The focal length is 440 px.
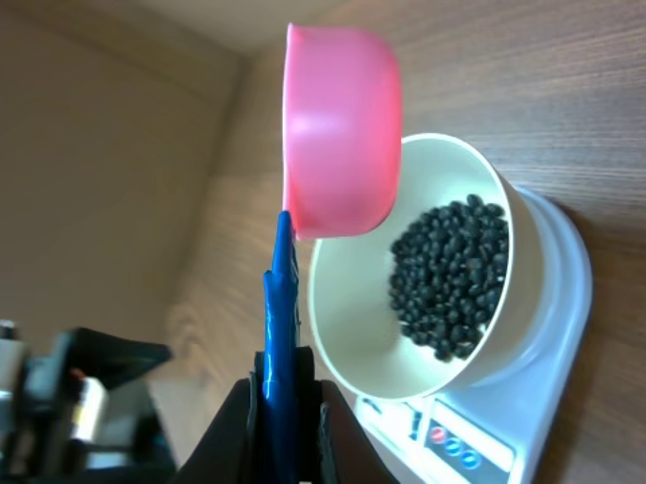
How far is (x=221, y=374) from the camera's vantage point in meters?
0.687

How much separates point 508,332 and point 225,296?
57.8 centimetres

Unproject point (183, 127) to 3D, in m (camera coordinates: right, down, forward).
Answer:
(-0.306, -0.252, 0.933)

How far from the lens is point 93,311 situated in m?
0.921

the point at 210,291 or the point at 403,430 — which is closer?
the point at 403,430

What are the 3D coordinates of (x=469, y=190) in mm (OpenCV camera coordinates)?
(100, -36, 311)

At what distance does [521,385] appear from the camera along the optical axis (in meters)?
0.273

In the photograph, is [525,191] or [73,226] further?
[73,226]

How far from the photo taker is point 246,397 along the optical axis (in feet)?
0.264

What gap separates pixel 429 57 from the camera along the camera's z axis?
45.1 cm

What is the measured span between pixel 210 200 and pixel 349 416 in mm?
894

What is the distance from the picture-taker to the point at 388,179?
13.4 centimetres

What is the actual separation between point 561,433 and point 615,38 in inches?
10.12

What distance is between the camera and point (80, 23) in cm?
80.9

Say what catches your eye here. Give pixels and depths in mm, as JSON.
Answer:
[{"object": "small pink plastic scoop", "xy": [342, 128], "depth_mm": 126}]

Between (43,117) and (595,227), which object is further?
(43,117)

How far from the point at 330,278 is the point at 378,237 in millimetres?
53

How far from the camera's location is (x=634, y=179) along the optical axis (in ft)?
0.897
